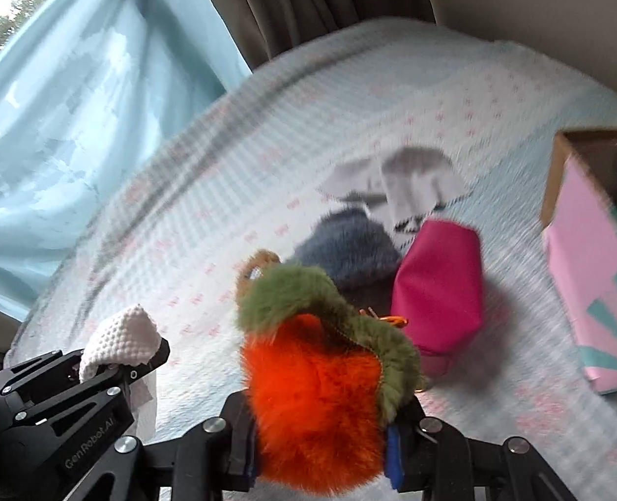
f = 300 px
Input: What distance is the surface at 112,228 from the camera at? Tell me briefly.
Output: About 46.9 cm from the camera.
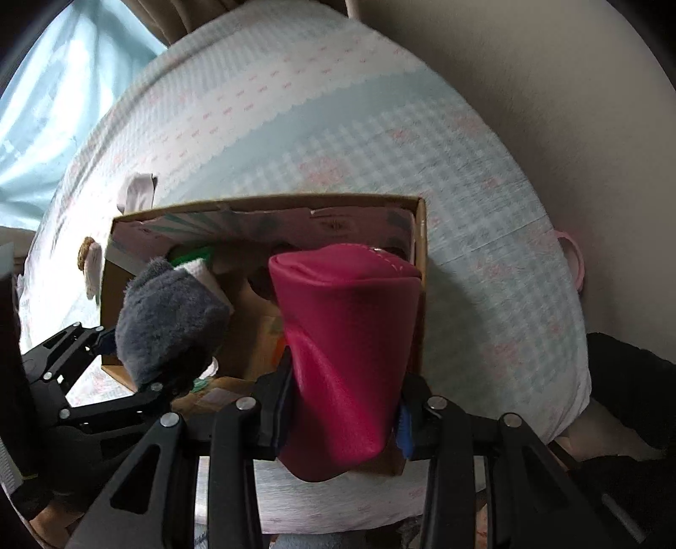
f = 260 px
Input: What distance is the surface at 551,308 from the camera at? Tell me briefly.
Output: About 20.3 cm from the camera.
